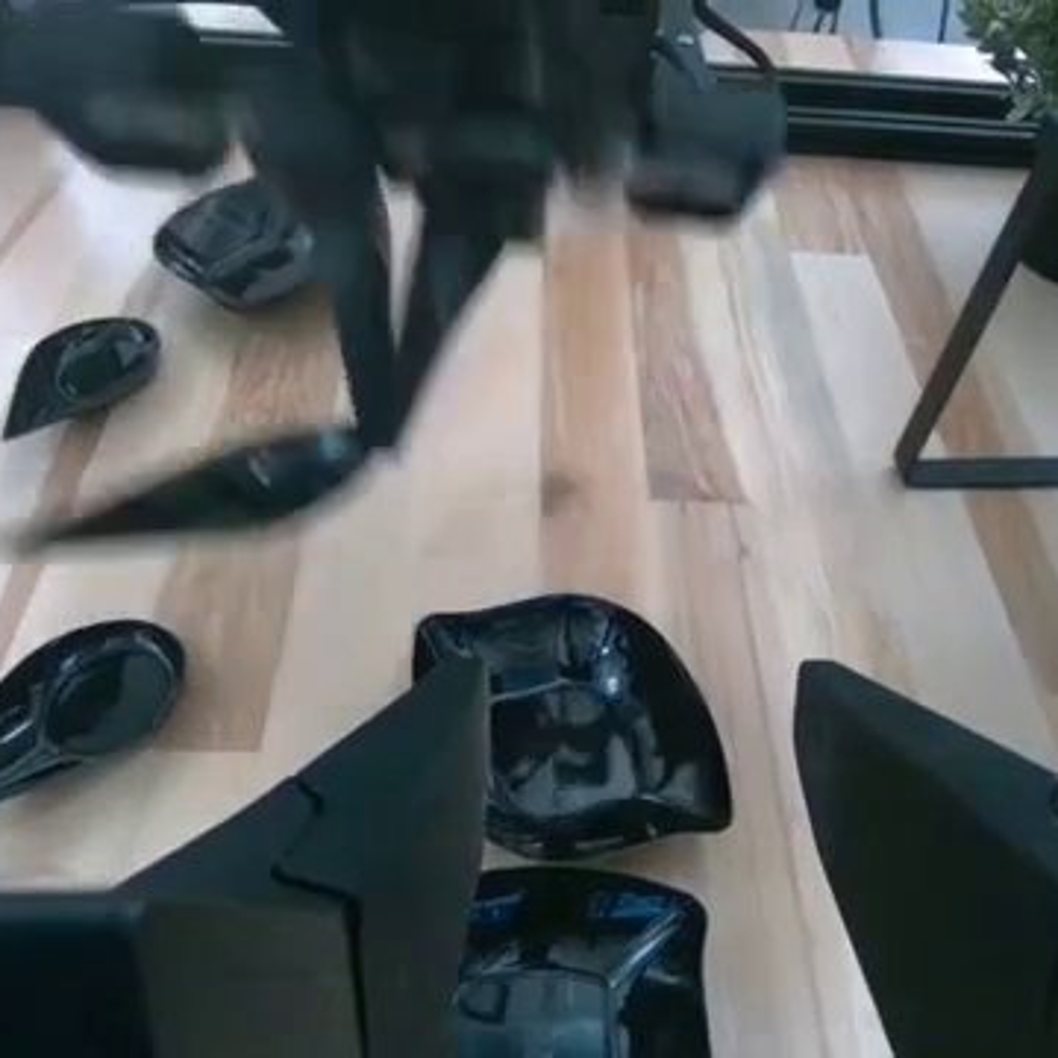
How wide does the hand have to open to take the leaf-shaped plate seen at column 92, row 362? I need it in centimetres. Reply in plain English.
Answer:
Something like 6.0 centimetres.
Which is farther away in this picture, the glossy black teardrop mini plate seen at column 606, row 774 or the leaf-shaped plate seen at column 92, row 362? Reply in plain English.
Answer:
The leaf-shaped plate.
